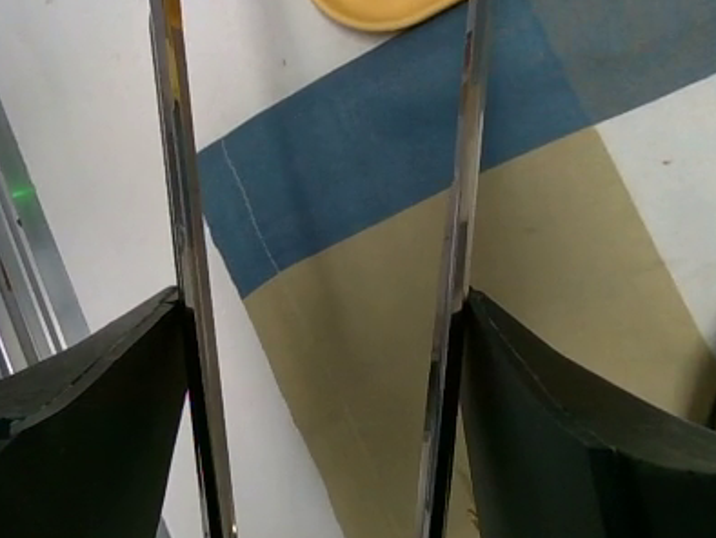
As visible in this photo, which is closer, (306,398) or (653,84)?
(653,84)

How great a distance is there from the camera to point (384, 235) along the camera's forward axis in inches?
10.42

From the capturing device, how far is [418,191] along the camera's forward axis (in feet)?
0.847

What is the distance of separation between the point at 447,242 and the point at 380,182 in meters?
0.034

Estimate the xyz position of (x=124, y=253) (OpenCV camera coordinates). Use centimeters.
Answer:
(-10.3, -0.7, 31.3)

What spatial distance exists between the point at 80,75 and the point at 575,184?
215 millimetres

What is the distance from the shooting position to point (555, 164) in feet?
0.788

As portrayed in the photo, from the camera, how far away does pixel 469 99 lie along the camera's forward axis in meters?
0.242

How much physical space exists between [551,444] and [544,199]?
0.172 meters

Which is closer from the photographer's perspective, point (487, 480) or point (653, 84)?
point (487, 480)

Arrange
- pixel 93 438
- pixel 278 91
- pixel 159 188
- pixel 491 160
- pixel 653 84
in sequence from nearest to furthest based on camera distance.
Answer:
pixel 93 438
pixel 653 84
pixel 491 160
pixel 278 91
pixel 159 188

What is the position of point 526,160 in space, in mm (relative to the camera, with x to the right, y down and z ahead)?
(58, -37, 243)

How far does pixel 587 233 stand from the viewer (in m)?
0.240

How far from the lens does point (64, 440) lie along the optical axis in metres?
0.086

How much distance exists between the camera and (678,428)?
0.265 feet

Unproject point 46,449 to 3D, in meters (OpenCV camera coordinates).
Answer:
(-0.035, 0.020, 0.081)

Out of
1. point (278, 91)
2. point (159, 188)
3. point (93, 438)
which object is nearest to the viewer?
point (93, 438)

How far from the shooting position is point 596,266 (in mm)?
240

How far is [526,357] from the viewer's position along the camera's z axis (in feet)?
0.345

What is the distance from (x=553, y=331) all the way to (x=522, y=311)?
0.041ft

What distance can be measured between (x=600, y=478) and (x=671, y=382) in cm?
19.1

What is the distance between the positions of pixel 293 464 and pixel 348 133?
0.136 metres

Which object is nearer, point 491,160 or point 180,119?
point 491,160
